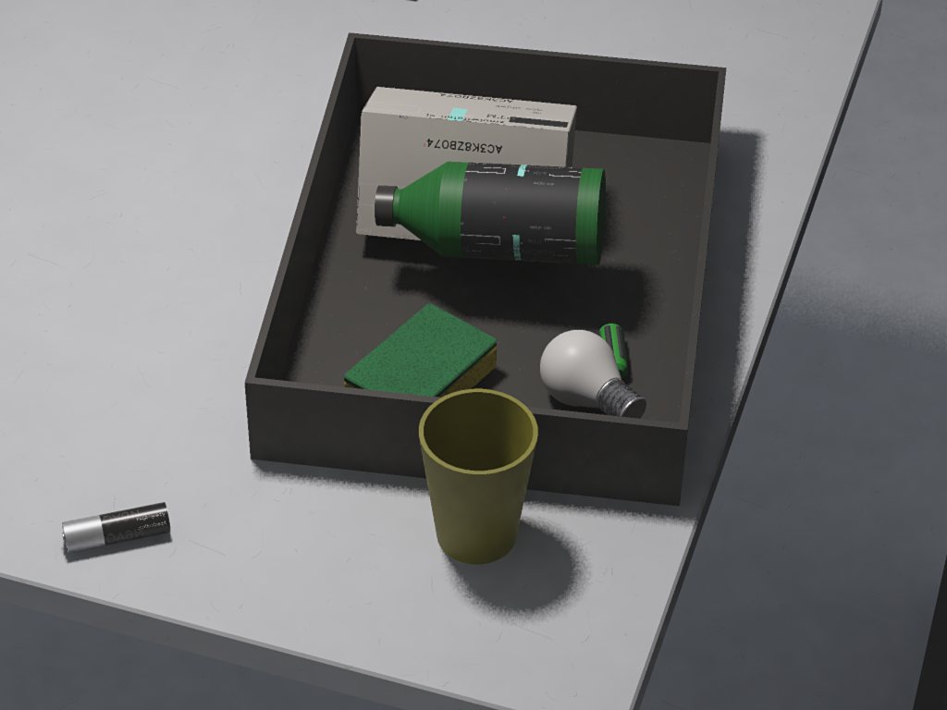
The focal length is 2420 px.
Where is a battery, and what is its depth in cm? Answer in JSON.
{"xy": [116, 527], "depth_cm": 161.8}
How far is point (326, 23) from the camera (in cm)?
205.6
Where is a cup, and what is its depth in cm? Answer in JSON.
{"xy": [477, 497], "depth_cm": 156.3}
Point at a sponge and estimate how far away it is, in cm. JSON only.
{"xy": [427, 357], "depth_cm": 171.4}
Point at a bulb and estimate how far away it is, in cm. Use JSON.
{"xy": [587, 375], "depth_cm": 168.8}
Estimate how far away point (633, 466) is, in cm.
164.0
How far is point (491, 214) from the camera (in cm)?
172.7
